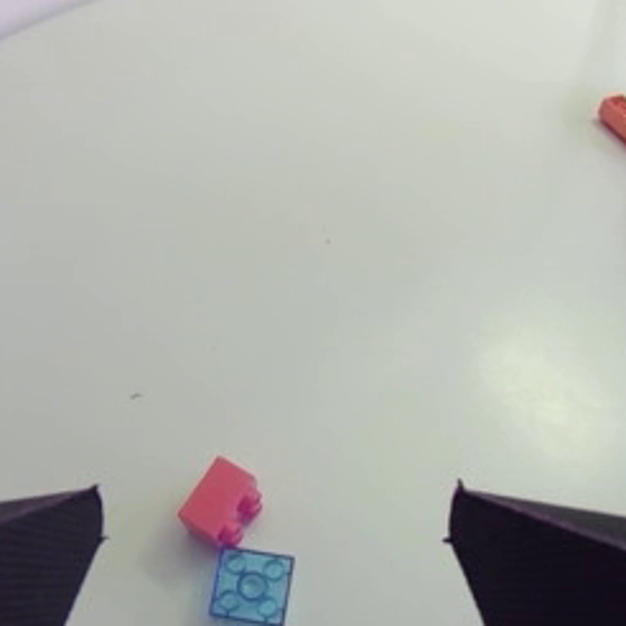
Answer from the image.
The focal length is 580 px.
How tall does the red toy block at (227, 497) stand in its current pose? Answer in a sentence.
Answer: Its top is 3.3 centimeters up.
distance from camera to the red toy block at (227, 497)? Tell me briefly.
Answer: 23.2 centimeters.
